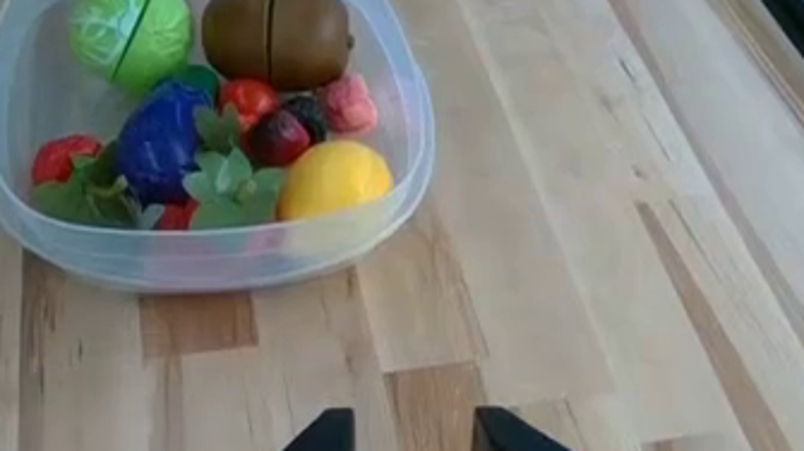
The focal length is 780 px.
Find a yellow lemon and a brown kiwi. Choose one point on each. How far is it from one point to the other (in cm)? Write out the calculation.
Yellow lemon: pixel (332, 181), depth ≈ 28.6 cm
Brown kiwi: pixel (277, 27), depth ≈ 33.0 cm
Offset in the image plane ≈ 7.6 cm
Depth offset = 33.0 − 28.6 = 4.4 cm
Total distance = √(offset in the image plane² + depth offset²) = √(7.6² + 4.4²) = 8.8 cm
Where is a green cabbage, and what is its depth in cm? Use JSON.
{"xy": [126, 22], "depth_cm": 31.8}
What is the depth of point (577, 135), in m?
0.38
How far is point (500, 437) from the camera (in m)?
0.09
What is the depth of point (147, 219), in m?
0.28
